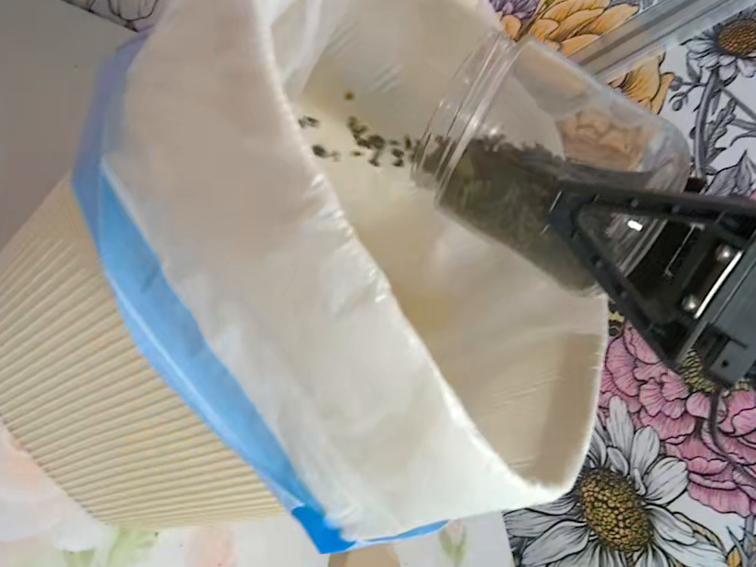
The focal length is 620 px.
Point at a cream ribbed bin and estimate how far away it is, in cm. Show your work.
Pixel: (80, 397)
Endpoints: (2, 252), (182, 525)
Span in the image = √((182 - 2)² + (525 - 252)²) = 327 px
Physical span ≈ 16.5 cm
Depth = focal length × physical span / span in the image = 620 × 16.5 / 327 = 31.3 cm
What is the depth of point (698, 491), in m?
0.744
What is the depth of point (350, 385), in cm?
21.3
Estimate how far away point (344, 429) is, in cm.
22.3
